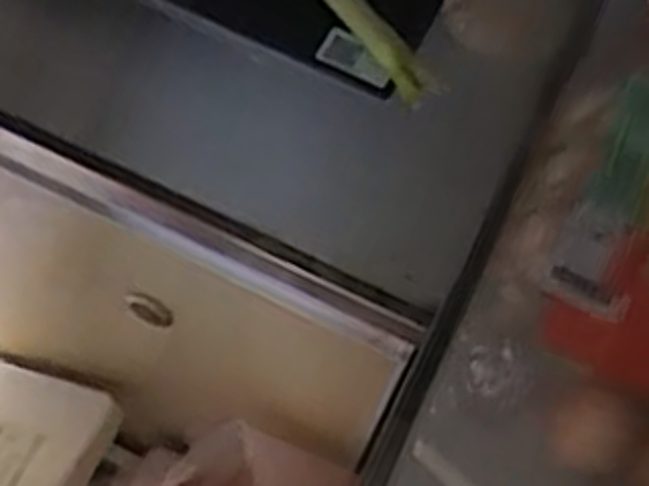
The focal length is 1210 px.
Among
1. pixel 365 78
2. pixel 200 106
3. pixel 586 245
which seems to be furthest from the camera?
pixel 200 106

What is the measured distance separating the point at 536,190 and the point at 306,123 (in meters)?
0.202

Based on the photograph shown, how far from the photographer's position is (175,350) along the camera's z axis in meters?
1.024

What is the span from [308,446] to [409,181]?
0.305m

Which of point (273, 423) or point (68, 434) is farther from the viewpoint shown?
point (68, 434)

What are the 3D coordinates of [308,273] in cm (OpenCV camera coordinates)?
(-1.0, 2.0, 78.9)

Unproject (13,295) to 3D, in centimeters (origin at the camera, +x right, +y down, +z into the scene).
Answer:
(-28.6, 4.8, 112.3)

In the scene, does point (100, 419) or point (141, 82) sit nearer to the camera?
point (141, 82)

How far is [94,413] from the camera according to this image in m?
1.096

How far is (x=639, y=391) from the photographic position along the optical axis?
57.7 cm

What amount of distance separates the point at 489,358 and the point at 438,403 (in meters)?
0.042

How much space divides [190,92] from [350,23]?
13.9cm

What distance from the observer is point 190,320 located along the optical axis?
3.239 ft

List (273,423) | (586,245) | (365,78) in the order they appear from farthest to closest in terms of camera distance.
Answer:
(273,423), (365,78), (586,245)

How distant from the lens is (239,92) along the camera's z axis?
31.99 inches

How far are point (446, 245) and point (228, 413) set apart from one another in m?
0.315

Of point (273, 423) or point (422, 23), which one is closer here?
point (422, 23)

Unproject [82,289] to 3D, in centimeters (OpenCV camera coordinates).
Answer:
(-21.3, 4.1, 107.5)

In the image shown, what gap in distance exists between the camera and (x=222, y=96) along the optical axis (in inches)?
32.39

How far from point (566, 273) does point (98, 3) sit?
1.313 ft

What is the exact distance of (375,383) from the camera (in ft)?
2.940

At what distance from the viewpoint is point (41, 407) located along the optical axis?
111.3 cm

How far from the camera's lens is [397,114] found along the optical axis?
754mm
